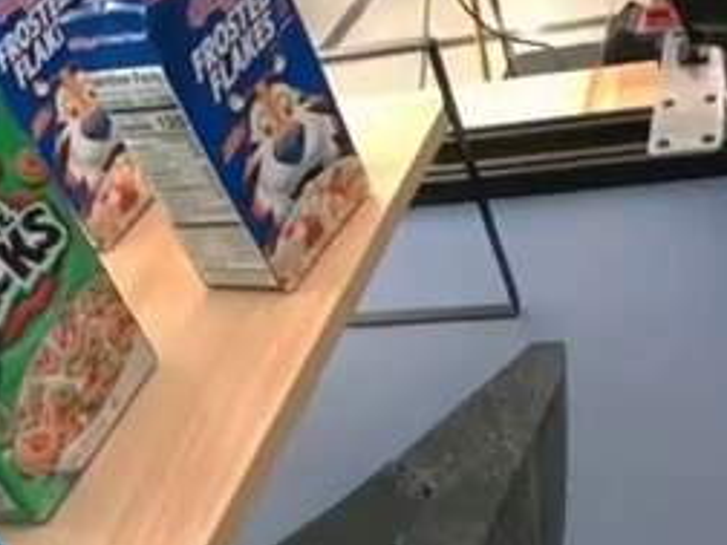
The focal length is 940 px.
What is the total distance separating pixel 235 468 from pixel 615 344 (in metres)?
0.261

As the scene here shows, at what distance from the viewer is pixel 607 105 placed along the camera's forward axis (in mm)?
707

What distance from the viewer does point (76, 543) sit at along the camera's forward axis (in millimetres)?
316

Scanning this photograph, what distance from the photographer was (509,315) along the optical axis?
1.833 ft

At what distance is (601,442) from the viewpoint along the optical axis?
0.459m

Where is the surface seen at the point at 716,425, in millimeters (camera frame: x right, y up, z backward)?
(172, -76, -438)

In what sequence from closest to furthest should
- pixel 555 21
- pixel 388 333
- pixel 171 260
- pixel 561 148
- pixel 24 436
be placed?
pixel 24 436 < pixel 171 260 < pixel 388 333 < pixel 561 148 < pixel 555 21

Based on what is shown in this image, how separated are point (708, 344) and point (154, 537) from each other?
303mm

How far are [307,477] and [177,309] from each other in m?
0.156

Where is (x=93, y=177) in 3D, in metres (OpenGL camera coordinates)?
(-0.114, 0.043, -0.448)

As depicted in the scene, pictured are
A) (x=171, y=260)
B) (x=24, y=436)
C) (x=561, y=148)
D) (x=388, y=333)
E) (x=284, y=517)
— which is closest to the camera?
(x=24, y=436)

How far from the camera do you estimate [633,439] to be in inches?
17.80

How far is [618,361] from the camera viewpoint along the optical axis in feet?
1.629

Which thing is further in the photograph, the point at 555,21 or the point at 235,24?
the point at 555,21

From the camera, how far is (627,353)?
500 mm

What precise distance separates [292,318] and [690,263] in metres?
0.275

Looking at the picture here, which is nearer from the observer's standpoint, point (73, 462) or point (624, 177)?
point (73, 462)

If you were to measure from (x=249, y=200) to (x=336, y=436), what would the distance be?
0.682 ft

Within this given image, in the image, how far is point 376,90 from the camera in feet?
9.535

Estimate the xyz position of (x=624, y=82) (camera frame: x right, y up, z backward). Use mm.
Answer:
(209, 153, -722)

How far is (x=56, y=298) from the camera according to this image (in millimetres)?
331

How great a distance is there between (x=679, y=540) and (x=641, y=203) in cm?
26.4

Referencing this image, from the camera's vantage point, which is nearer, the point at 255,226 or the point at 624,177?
the point at 255,226
